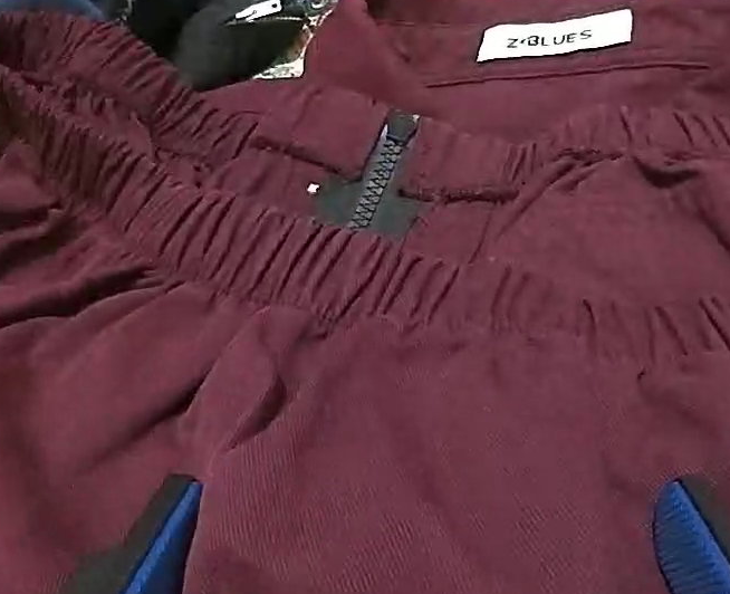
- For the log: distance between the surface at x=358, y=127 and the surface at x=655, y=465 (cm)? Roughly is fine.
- 14 centimeters
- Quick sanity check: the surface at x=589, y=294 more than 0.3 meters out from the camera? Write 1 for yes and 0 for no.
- 0
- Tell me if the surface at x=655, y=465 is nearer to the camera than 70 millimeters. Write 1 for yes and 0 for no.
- 0
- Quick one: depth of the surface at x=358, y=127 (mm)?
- 218 millimeters
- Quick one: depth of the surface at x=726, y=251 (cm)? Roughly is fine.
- 16 centimeters
